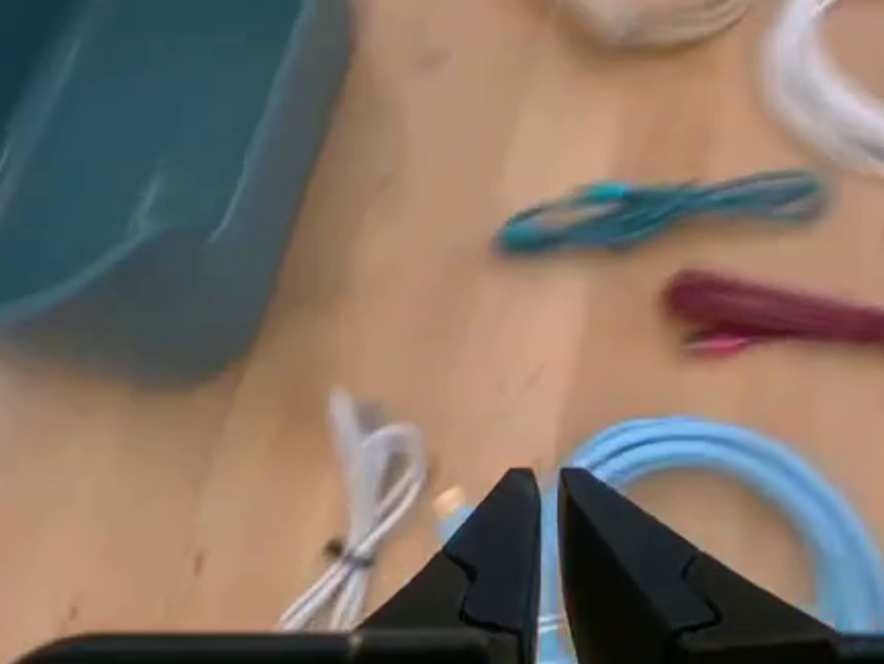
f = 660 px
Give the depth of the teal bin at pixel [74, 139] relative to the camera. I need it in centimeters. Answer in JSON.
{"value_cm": 33.0}

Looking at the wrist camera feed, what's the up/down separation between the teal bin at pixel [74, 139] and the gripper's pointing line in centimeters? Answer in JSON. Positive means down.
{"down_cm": -5.4}

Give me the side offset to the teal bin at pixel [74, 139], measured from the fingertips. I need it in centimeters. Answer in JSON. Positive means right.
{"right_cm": -21.6}

